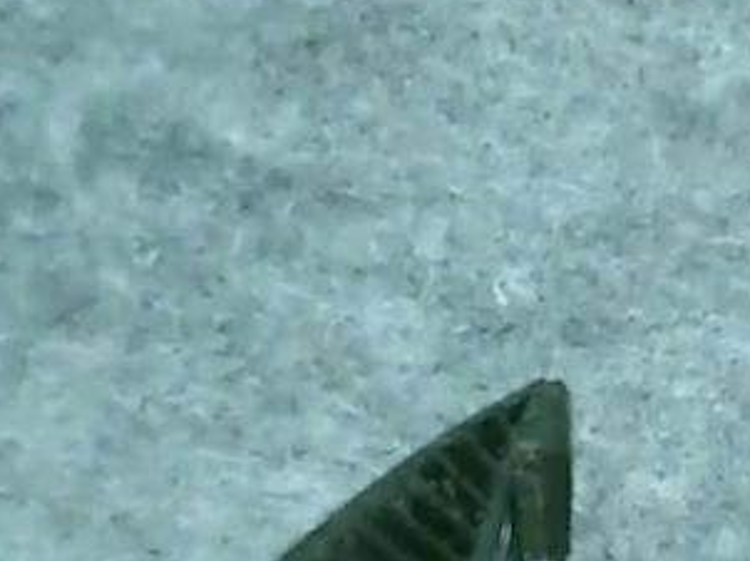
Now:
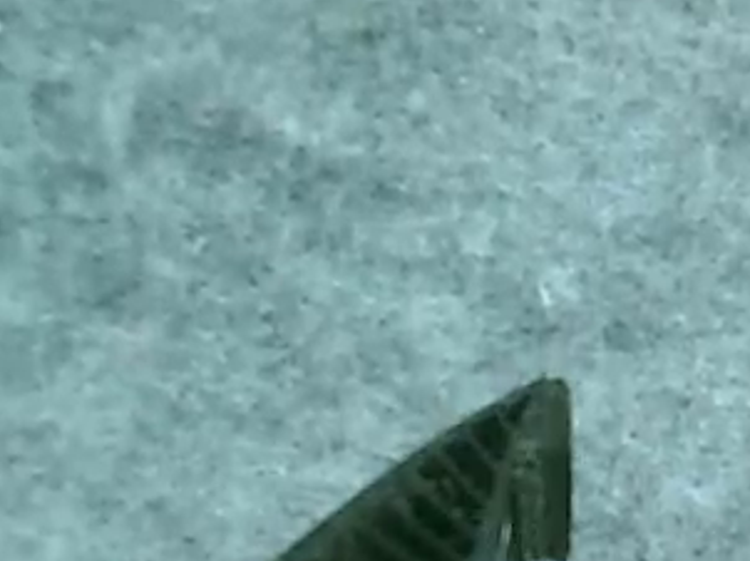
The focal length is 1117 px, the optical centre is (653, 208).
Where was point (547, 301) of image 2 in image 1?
[502, 300]
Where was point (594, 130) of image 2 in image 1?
[541, 128]
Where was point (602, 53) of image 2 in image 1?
[546, 51]
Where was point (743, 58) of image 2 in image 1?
[688, 50]
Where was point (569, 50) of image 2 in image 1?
[513, 50]
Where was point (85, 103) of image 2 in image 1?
[32, 121]
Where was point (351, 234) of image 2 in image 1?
[303, 241]
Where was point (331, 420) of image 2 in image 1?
[291, 427]
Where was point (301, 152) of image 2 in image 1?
[249, 162]
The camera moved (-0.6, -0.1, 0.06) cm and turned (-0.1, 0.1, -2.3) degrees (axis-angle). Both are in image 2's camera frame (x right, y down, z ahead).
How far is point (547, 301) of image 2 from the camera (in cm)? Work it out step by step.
Match in image 1: (502, 300)
Lens distortion: small
Corrected for the turn = (502, 300) rotated by (0.1, -0.1, 2.3) degrees = (497, 292)
Shift in x = 497 - 547 = -50 px
Pixels from centre = 497 - 653 = -156 px
Depth = (focal length * move right - pixels from centre * move ahead) / shift = (1117 * (-0.6) - (-156) * 0.06) / (-50) = (-670.2 - (-9.36)) / (-50) = -660.84 / (-50) = 13.2 cm
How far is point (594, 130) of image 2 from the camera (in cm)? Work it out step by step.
Match in image 1: (541, 128)
Lens distortion: small
Corrected for the turn = (541, 128) rotated by (0.1, -0.1, 2.3) degrees = (542, 122)
Shift in x = 542 - 594 = -52 px
Pixels from centre = 542 - 653 = -111 px
Depth = (focal length * move right - pixels from centre * move ahead) / shift = (1117 * (-0.6) - (-111) * 0.06) / (-52) = (-670.2 - (-6.66)) / (-52) = -663.54 / (-52) = 12.8 cm
